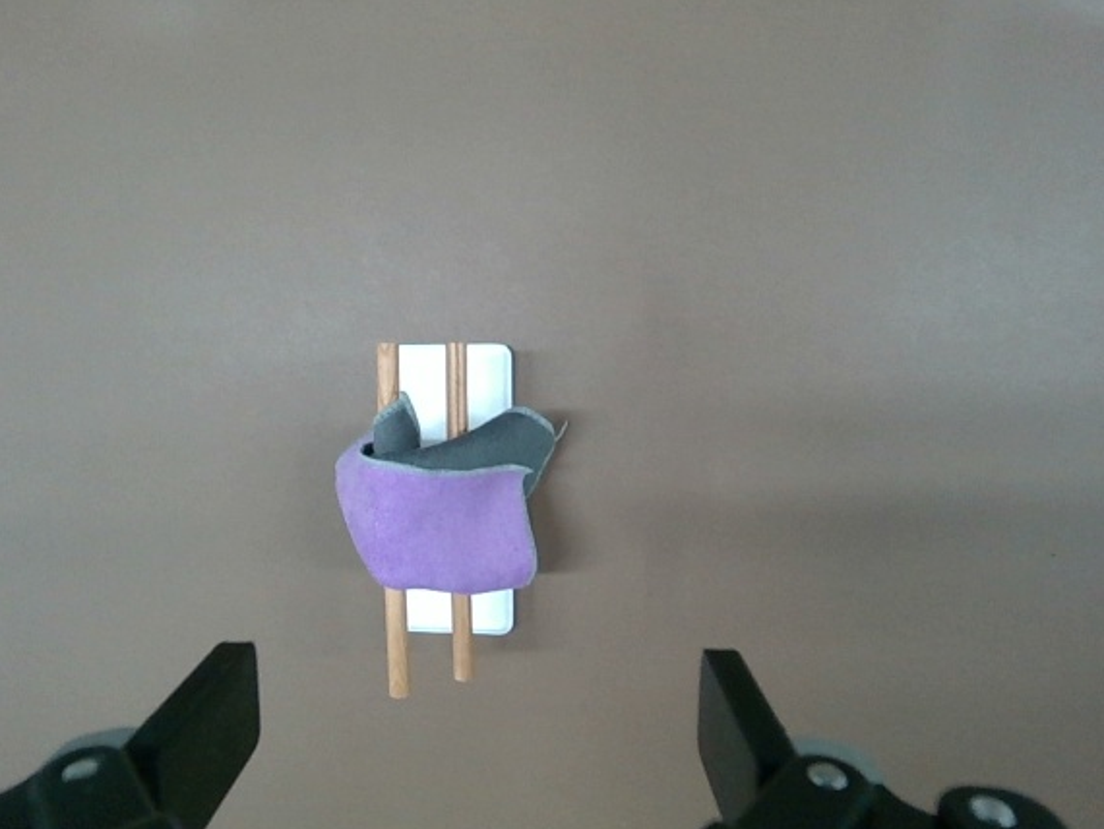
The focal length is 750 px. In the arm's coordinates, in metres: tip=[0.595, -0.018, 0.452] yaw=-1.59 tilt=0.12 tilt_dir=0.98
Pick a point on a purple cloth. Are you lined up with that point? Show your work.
Purple cloth: pixel (430, 529)
Going straight down, the gripper lands at: (572, 468)
Gap right in the picture ≈ -0.090 m
Gap up in the picture ≈ -0.027 m
Picture right, in the arm's axes = (cos(yaw), sin(yaw)) = (cos(-1.59), sin(-1.59)) = (-0.019, -1.000)
Picture up, in the arm's axes = (-sin(yaw), cos(yaw)) = (1.000, -0.019)
Move = gap right · picture right + gap up · picture up = -0.090 · (-0.019, -1.000) + (-0.027) · (1.000, -0.019) = (-0.025, 0.091) m
New position = tip + move = (0.595, -0.018) + (-0.025, 0.091) = (0.570, 0.073) m
Distance to move = √((-0.025)² + 0.091²) = 0.094 m
Lined up (within 0.02 m)? 0.094 ≥ 0.02, so no
